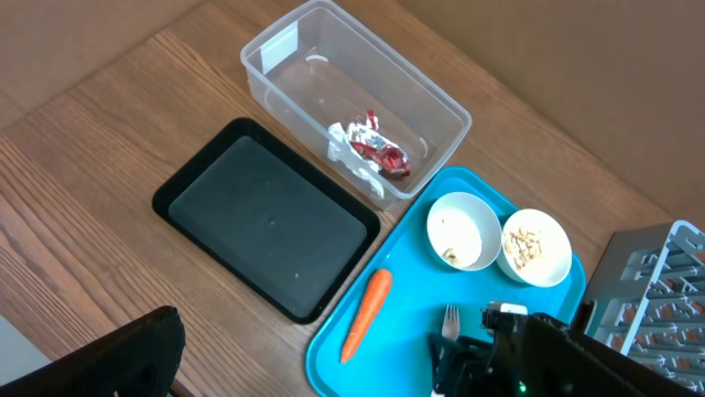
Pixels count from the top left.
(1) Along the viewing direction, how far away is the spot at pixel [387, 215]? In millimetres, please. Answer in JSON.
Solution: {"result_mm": 567}
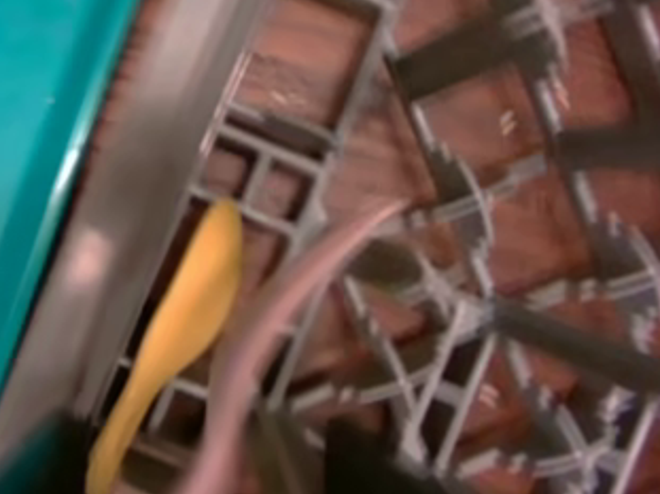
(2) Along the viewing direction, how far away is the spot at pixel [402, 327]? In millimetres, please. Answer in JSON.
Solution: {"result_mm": 209}
